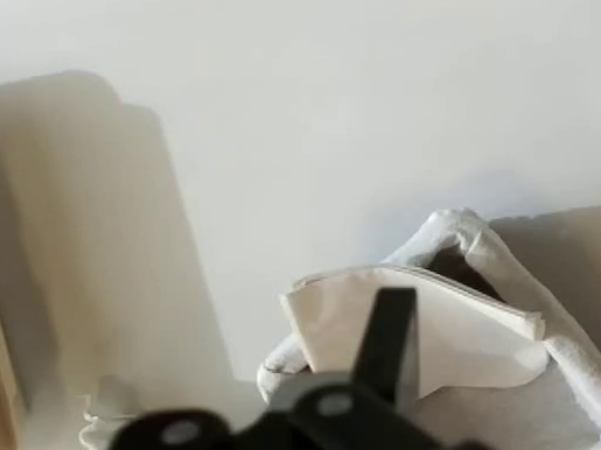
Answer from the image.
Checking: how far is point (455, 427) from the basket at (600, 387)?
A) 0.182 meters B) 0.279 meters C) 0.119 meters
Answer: C)
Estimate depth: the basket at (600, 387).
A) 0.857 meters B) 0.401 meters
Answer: B)
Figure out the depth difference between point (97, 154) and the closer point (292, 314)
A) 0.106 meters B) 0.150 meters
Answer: A)
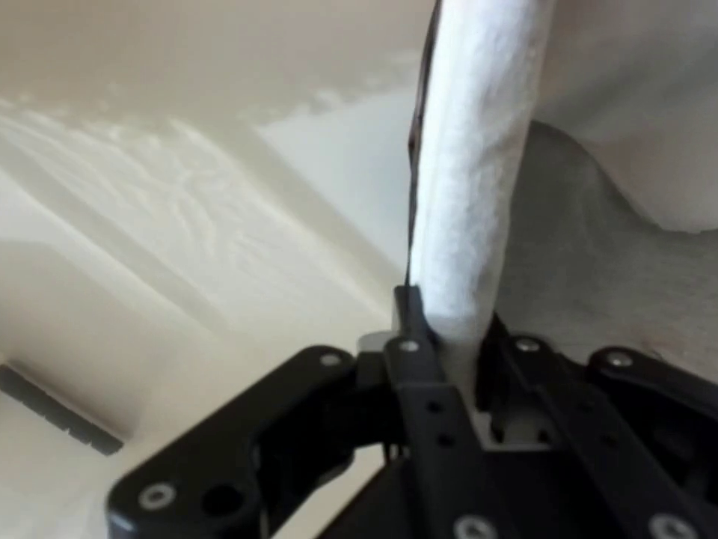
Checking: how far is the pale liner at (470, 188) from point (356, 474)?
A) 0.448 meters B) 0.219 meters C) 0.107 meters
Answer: B)
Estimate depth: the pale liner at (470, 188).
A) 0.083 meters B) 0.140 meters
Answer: B)
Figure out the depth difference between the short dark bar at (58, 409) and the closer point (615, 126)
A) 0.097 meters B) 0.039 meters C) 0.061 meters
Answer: C)
